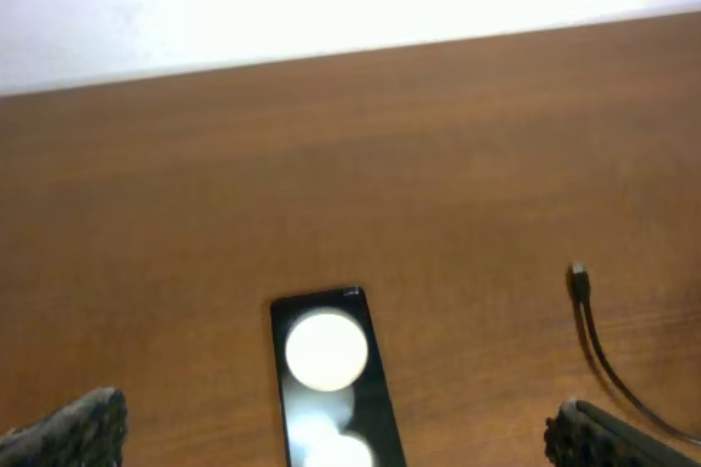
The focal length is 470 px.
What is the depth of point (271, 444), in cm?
29.4
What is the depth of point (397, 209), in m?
0.407
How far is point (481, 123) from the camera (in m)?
0.471
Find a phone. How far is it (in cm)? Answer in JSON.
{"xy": [344, 454], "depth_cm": 28.7}
